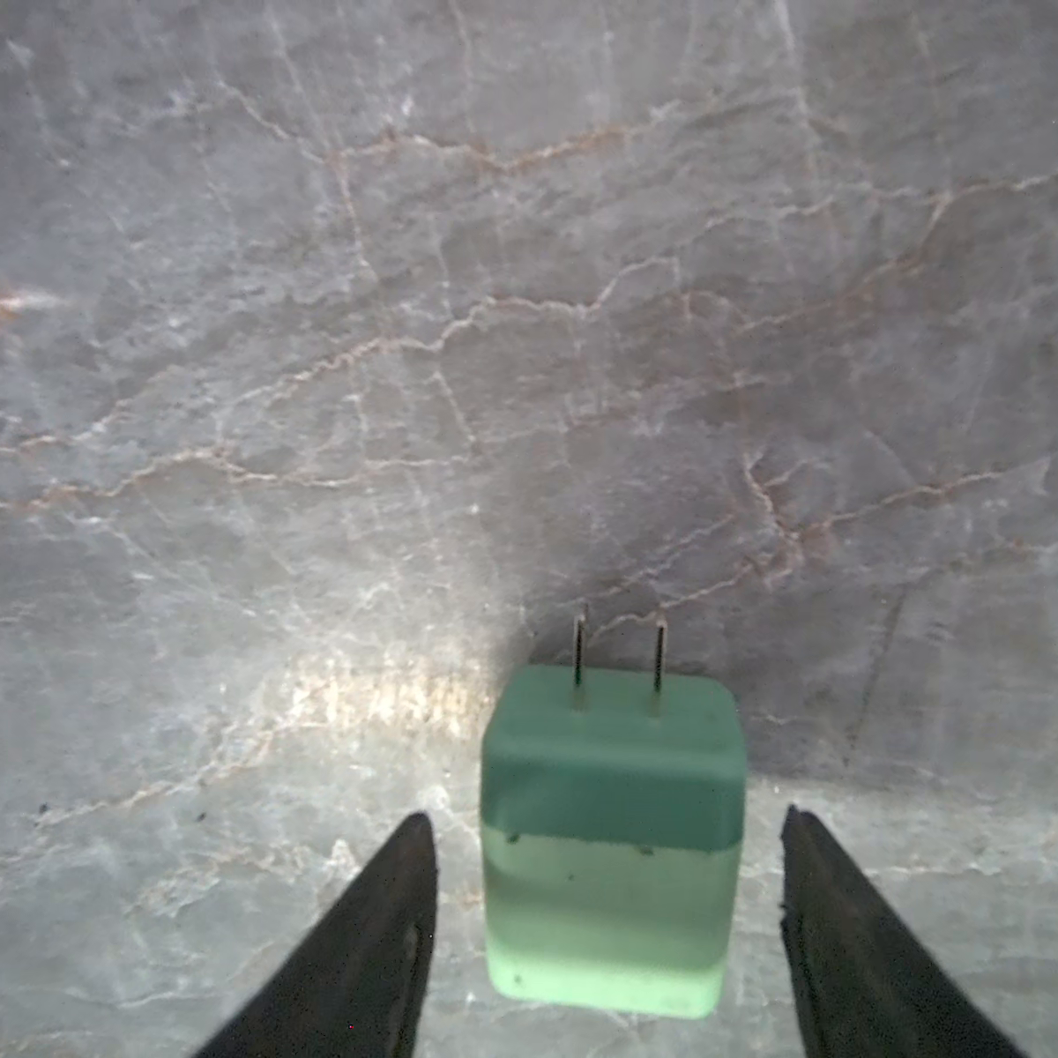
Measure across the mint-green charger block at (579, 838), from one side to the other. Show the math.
Physical span ~ 4.1 cm
Edges: (481, 830), (739, 851)
Span in pixels = sqrt((739 - 481)**2 + (851 - 830)**2) = 259 px
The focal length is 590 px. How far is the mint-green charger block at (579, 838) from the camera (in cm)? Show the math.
Distance = focal length * physical span / span in pixels = 590 * 4.1 / 259 = 9.3 cm
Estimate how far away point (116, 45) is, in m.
0.099
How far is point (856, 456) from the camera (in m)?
0.103
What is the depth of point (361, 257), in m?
0.103
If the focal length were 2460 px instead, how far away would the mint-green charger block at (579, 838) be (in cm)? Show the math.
Distance = focal length * physical span / span in pixels = 2460 * 4.1 / 259 = 38.9 cm
